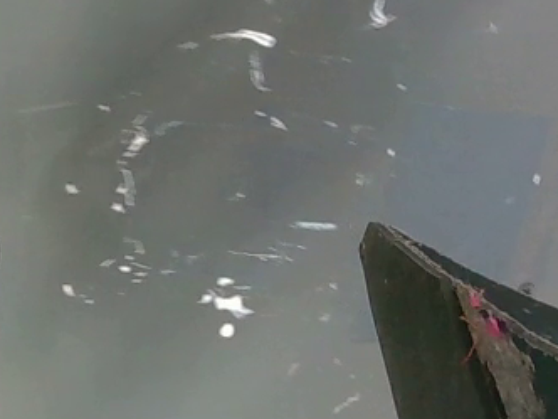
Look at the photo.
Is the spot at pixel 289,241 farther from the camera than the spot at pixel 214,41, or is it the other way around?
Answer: spot at pixel 289,241
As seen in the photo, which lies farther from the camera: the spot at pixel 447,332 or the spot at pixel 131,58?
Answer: spot at pixel 131,58
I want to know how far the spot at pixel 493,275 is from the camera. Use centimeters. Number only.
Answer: 23.7
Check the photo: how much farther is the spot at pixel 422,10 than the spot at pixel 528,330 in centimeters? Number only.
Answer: 9.6
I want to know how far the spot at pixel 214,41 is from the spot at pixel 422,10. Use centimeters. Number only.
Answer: 6.1
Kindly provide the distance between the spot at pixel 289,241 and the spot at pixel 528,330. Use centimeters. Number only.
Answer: 11.6
